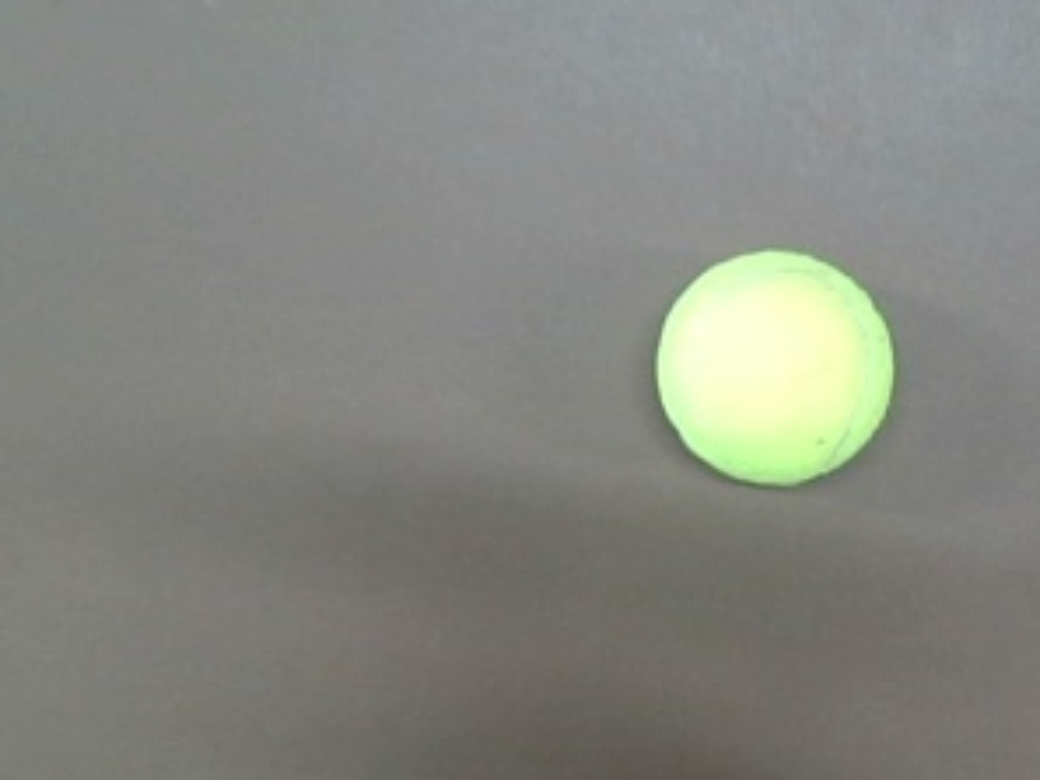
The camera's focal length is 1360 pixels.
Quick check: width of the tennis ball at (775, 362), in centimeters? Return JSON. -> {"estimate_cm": 6.6}
